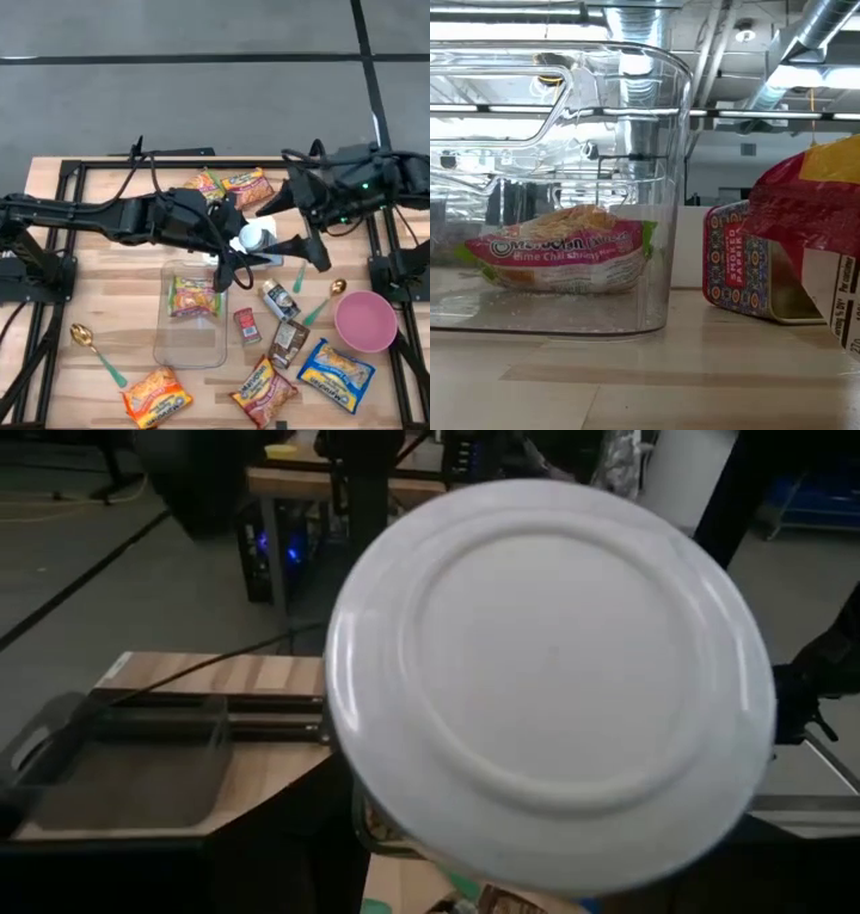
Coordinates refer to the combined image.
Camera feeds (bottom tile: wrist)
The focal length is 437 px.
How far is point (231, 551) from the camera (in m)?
3.262
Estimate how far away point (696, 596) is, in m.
0.044
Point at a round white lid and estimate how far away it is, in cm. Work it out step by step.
Location: (550, 679)
Opposite edges: (324, 654), (774, 722)
Span in pixels = sqrt((774 - 324)^2 + (722 - 654)^2) = 455 px
Physical span: about 4.4 cm
Distance = focal length * physical span / span in pixels = 437 * 4.4 / 455 = 4.2 cm
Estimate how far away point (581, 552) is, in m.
0.046
